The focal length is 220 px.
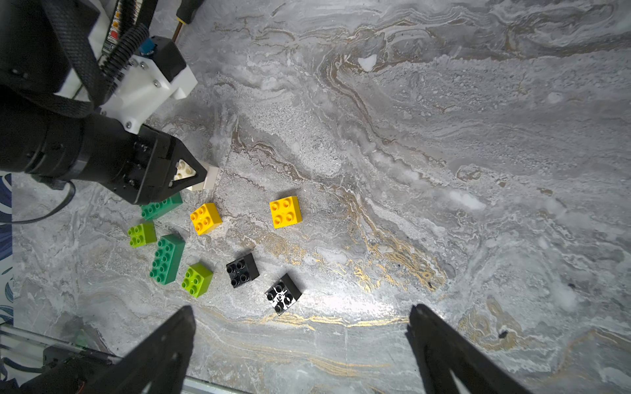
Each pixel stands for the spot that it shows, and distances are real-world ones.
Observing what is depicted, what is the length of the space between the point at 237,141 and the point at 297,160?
9.8 centimetres

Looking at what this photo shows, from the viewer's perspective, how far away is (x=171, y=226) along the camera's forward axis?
35.6cm

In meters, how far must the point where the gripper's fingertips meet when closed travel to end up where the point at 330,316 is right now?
0.202

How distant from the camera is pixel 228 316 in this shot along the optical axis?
1.046 feet

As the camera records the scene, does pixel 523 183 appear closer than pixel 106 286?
Yes

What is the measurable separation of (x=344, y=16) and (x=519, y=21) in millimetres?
178

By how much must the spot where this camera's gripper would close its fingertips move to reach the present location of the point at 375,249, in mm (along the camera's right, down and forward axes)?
(80, 10, 162)

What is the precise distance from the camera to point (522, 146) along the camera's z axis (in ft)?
0.704

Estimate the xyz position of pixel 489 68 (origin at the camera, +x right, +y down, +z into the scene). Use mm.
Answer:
(187, -118, 224)

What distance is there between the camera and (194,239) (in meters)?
0.341

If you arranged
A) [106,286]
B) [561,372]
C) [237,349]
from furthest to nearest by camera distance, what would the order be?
[106,286], [237,349], [561,372]

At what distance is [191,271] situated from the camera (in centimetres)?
31.8

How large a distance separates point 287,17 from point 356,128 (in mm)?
174

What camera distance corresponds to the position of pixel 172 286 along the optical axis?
0.353 m

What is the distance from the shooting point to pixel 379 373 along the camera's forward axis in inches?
9.98

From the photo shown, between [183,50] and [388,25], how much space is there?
1.015 ft

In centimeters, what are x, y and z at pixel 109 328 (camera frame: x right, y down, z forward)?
(-35.3, 22.8, 39.6)

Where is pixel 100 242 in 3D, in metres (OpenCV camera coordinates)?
(-0.379, 0.086, 0.407)

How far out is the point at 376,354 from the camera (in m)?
0.255

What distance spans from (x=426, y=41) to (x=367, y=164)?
0.139 metres

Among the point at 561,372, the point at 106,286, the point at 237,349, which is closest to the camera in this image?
the point at 561,372

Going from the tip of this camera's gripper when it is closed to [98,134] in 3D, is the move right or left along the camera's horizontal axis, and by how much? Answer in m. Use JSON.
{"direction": "left", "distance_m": 0.184}

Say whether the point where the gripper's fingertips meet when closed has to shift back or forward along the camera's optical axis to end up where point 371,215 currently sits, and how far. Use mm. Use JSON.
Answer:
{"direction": "forward", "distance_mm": 163}

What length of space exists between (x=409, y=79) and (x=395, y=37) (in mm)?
49

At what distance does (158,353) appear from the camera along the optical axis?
0.239 feet

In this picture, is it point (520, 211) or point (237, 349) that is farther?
point (237, 349)

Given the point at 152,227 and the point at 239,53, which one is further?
the point at 152,227
